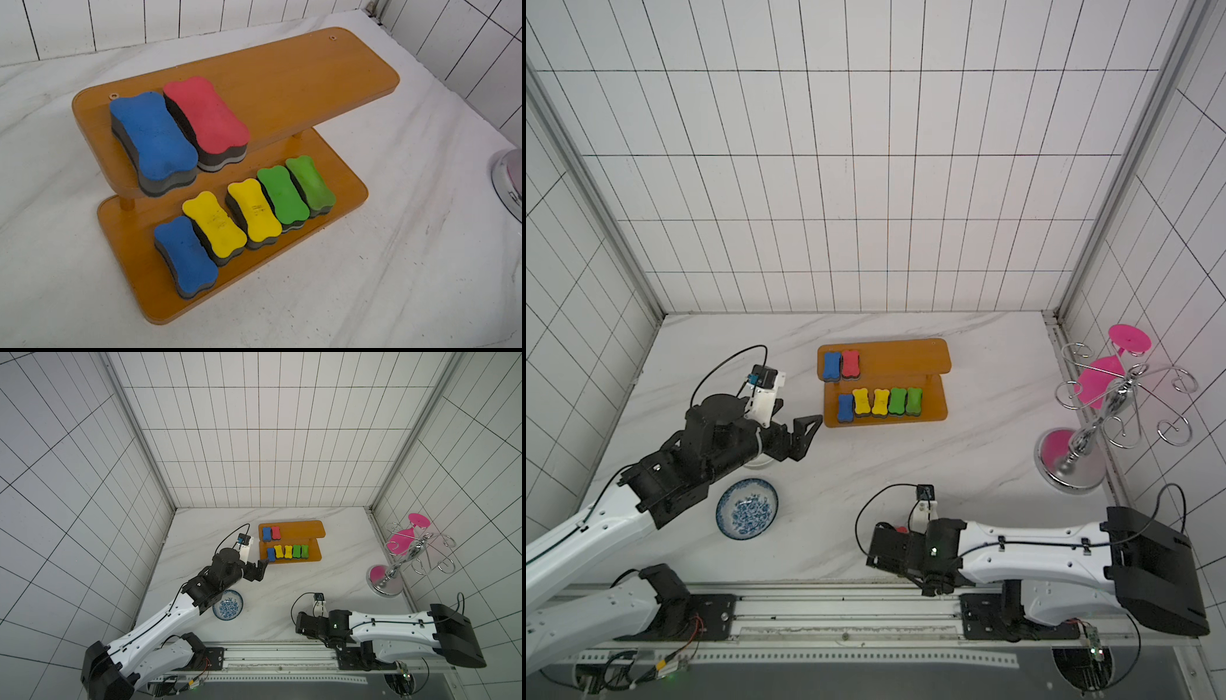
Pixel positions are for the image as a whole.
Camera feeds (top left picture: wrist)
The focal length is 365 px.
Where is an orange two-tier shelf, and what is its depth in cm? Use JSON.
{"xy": [309, 84], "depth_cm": 32.3}
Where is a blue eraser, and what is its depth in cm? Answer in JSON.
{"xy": [186, 254], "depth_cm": 33.3}
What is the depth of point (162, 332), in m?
0.320
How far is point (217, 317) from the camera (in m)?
0.337
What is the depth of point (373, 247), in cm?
41.7
